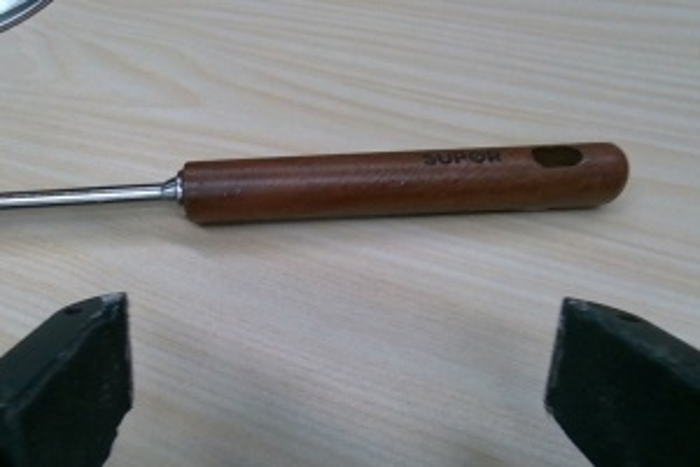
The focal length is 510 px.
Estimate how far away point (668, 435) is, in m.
0.067
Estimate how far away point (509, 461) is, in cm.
11.2
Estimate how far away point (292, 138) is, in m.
0.172
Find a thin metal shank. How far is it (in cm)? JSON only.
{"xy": [164, 192], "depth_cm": 14.3}
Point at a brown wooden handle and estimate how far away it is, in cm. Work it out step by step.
Pixel: (523, 178)
Edge pixels: (183, 193), (626, 173)
Apparent span = √((626 − 183)² + (193 − 173)²) = 443 px
Actual span ≈ 12.2 cm
Distance = focal length × actual span ÷ apparent span = 510 × 12.2 ÷ 443 = 14.0 cm
